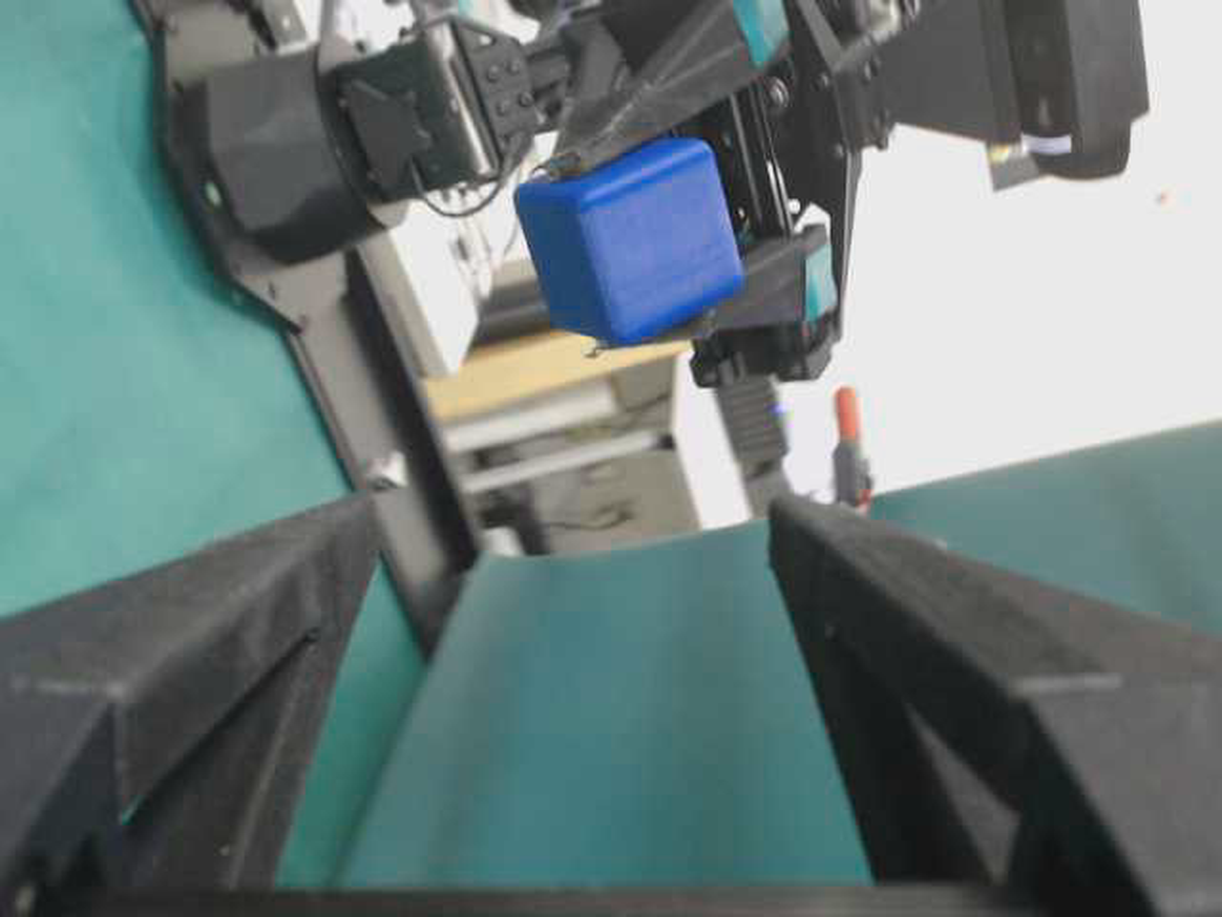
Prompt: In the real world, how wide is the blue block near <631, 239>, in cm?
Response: Maybe 5.0 cm.

